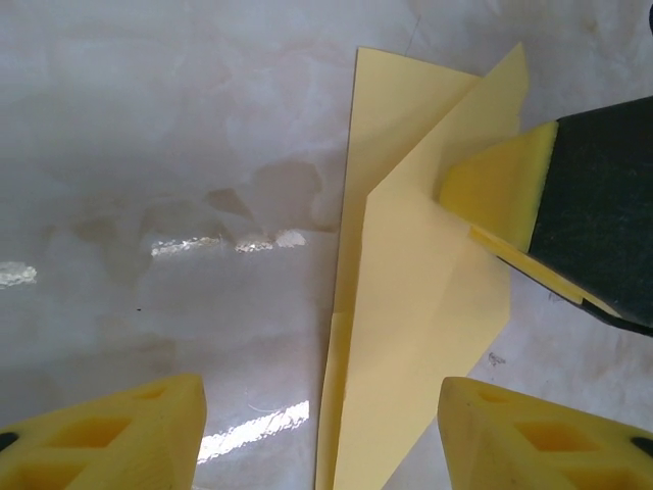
3D dist the spot at (105, 373) to the spot at (305, 195) ... 0.08 meters.
the spot at (119, 158) distance from viewpoint ... 0.11 meters.
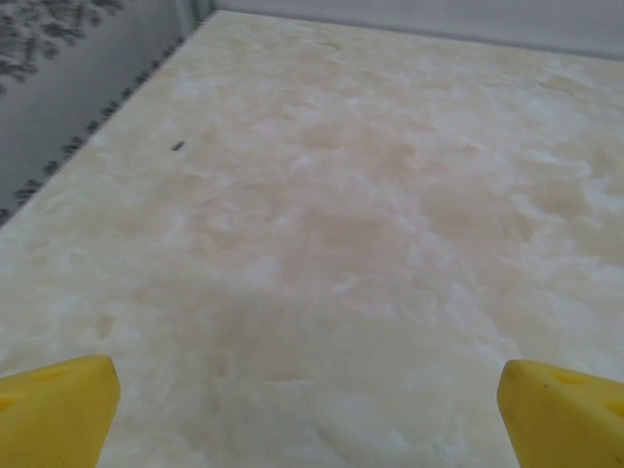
3D dist the spot at (480, 203) to the spot at (15, 133) ... 0.35 meters.
the spot at (301, 229) distance from viewpoint ... 0.25 meters.
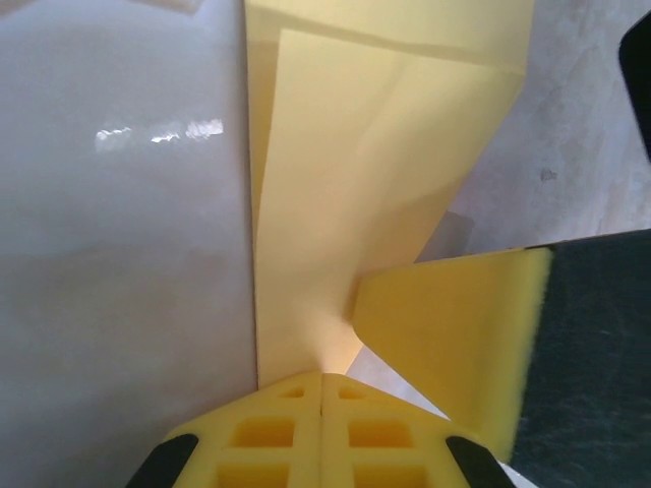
3D dist the spot at (434, 417) to the spot at (452, 94) ... 0.08 meters.
the spot at (434, 417) distance from viewpoint ... 0.07 meters.
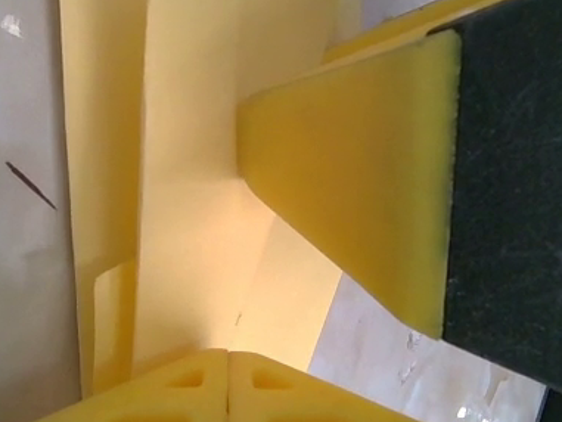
3D dist the spot at (89, 365) to the spot at (188, 396) ... 0.02 meters.
the spot at (188, 396) distance from viewpoint ... 0.08 meters.
